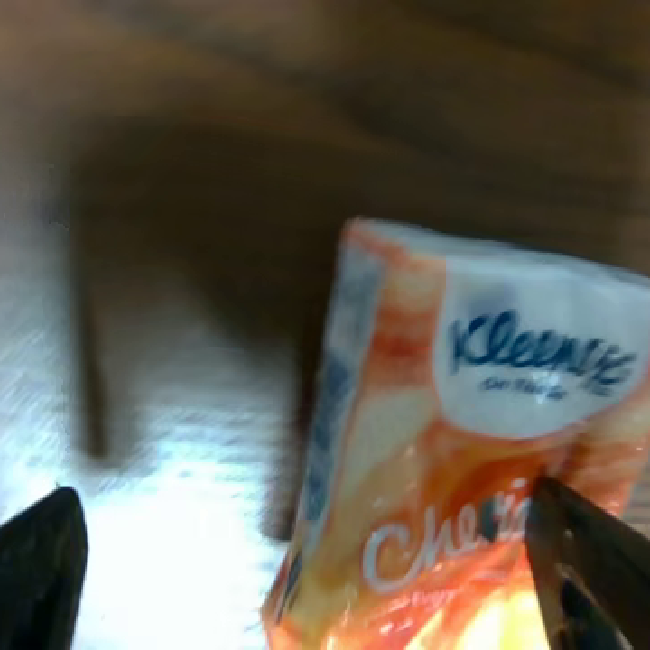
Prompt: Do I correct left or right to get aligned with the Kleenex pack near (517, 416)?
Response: right

